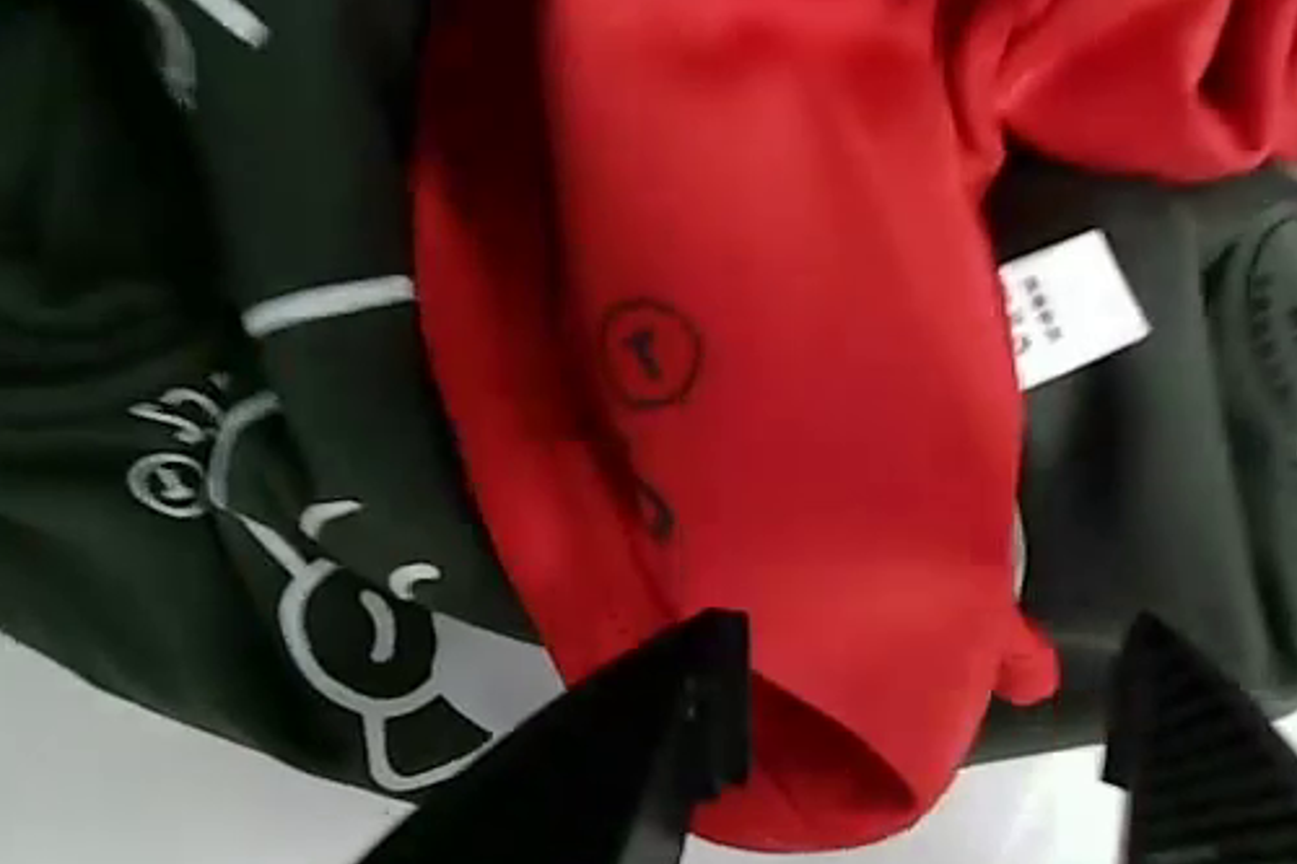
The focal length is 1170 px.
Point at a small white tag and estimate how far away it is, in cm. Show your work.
Location: (1072, 307)
Opposite edges: (1041, 249), (1088, 365)
Apparent size = √((1088 − 1041)² + (365 − 249)²) = 125 px
Actual size ≈ 1.5 cm
Distance = focal length × actual size / apparent size = 1170 × 1.5 / 125 = 14.0 cm
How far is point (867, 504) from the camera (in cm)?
14.2
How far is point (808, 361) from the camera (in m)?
0.137
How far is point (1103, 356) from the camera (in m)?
0.143
